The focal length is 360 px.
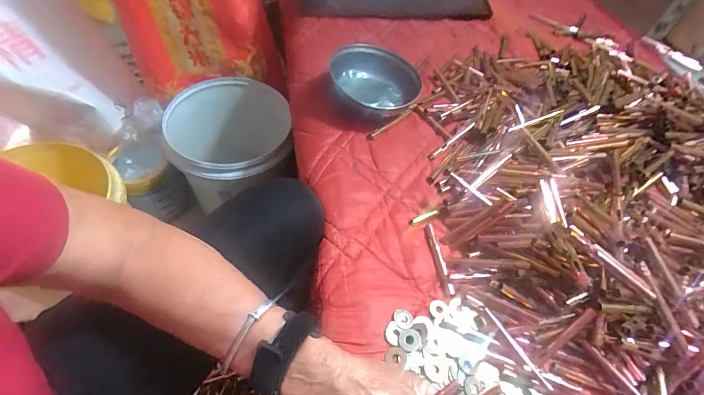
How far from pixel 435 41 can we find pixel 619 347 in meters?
0.575

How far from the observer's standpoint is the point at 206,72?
855 mm

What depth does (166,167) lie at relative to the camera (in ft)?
2.774

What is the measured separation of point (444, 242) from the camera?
17.39 inches

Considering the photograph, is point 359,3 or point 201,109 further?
point 201,109

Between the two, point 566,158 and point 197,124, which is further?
point 197,124

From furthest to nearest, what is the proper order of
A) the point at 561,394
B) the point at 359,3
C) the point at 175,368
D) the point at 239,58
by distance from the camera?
the point at 239,58
the point at 359,3
the point at 175,368
the point at 561,394

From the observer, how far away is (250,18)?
929 mm

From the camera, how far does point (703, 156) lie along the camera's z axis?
525 millimetres

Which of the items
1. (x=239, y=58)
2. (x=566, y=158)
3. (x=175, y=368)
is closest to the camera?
(x=175, y=368)

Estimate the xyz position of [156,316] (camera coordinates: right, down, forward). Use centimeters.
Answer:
(-15.9, 9.7, 29.2)

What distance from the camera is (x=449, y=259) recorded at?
423 millimetres

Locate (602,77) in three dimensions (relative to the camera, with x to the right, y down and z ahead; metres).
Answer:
(0.414, -0.198, 0.593)

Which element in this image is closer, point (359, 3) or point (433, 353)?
point (433, 353)

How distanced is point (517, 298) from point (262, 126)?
2.459 feet

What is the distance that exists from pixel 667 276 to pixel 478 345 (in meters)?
0.204

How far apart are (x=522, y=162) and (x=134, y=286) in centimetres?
44.1

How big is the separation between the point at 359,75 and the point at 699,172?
20.29 inches

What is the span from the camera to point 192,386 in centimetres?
40.8

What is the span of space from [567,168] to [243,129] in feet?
2.472

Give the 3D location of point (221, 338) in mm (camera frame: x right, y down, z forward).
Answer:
(-103, 112, 285)

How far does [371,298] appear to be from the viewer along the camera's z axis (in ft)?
1.252

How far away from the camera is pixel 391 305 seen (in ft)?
1.247
